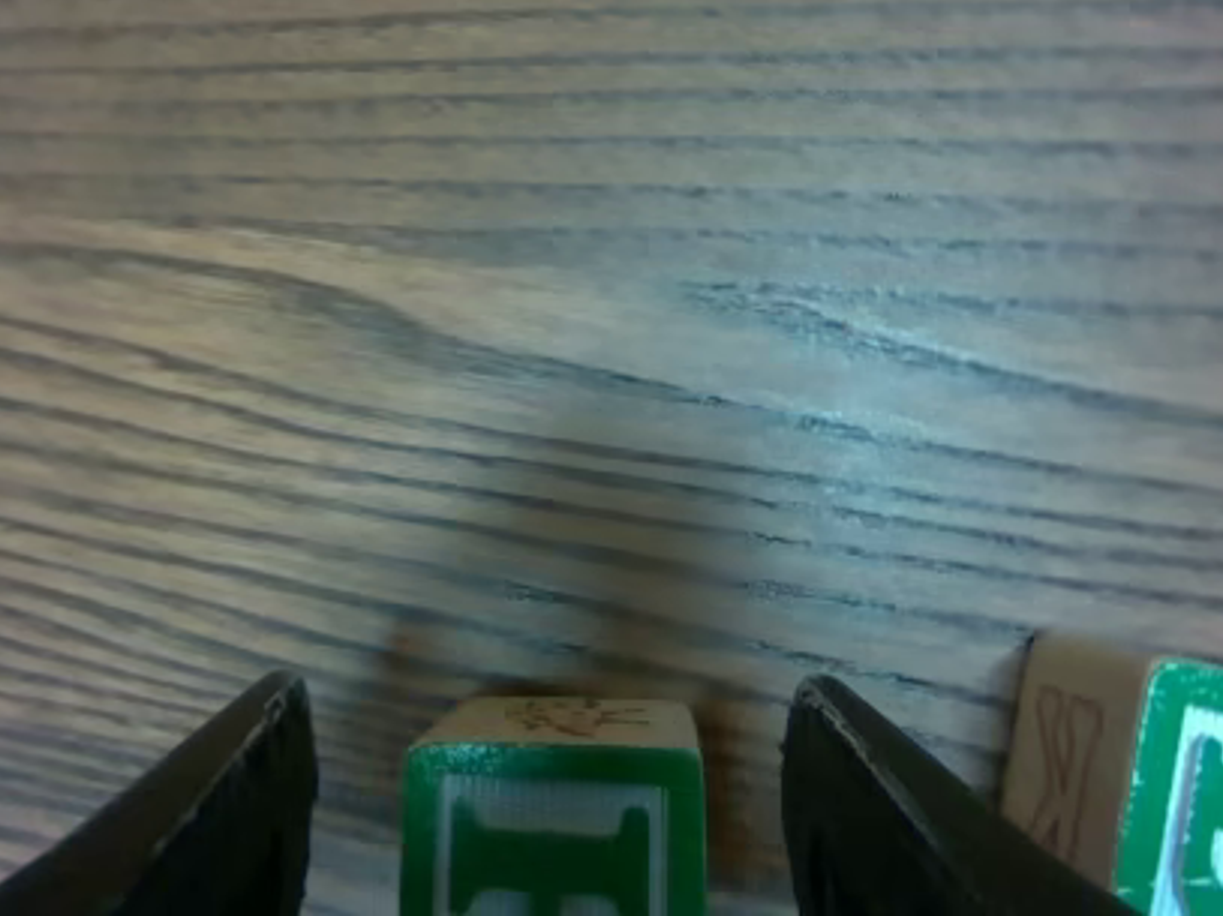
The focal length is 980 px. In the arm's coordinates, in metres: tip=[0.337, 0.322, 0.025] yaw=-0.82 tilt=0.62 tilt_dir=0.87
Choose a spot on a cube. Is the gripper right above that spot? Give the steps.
Cube: at (557, 791)
Where the gripper would land: (542, 728)
Offset right in the picture ≈ 0.001 m
Offset up in the picture ≈ -0.005 m
Picture right, in the arm's axes = (cos(yaw), sin(yaw)) = (cos(-0.82), sin(-0.82)) = (0.682, -0.731)
Picture up, in the arm's axes = (-sin(yaw), cos(yaw)) = (0.731, 0.682)
Move = offset right × picture right + offset up × picture up = 0.001 × (0.682, -0.731) + (-0.005) × (0.731, 0.682) = (-0.003, -0.004) m
Goal = tip + move = (0.337, 0.322) + (-0.003, -0.004) = (0.334, 0.318) m
Distance to move = √((-0.003)² + (-0.004)²) = 0.005 m
Lined up (within 0.02 m)? 0.005 < 0.02, so yes
